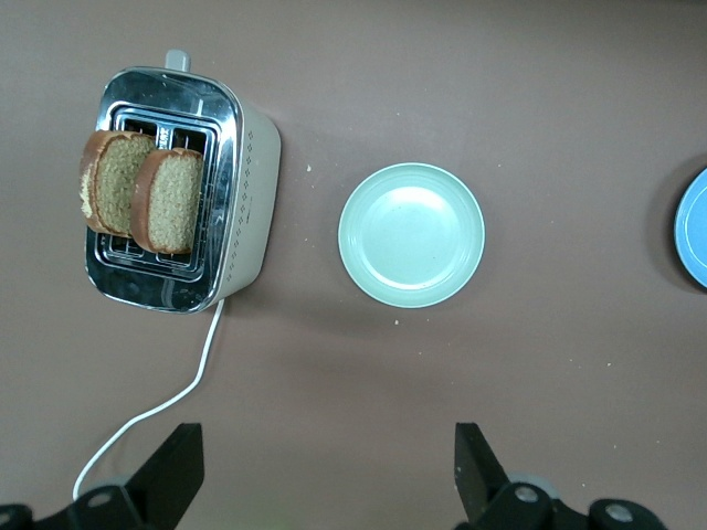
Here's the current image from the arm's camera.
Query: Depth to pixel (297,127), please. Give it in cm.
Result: 59.7 cm
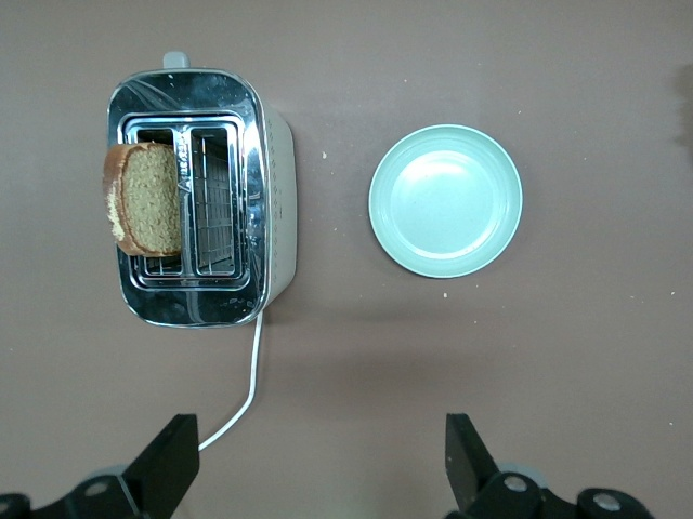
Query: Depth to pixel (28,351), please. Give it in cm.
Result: 61.9 cm
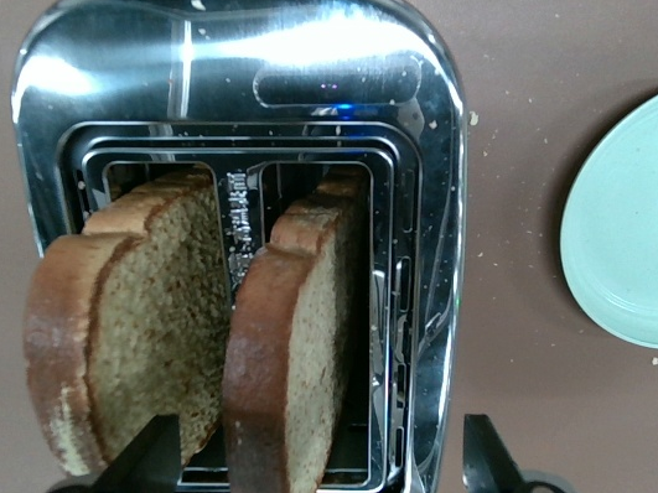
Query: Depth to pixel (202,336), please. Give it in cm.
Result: 19.5 cm
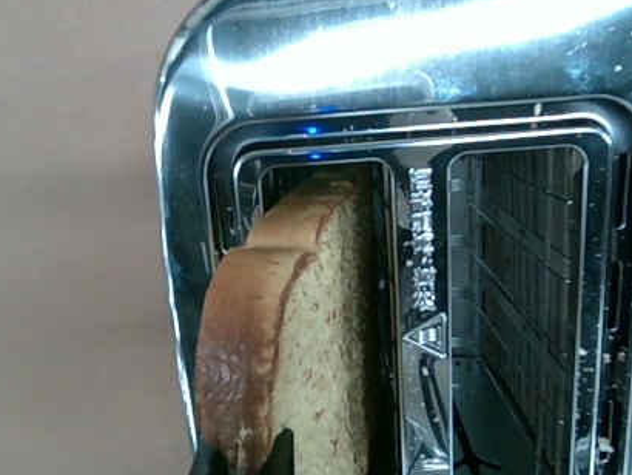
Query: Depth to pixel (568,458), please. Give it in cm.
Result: 19.4 cm
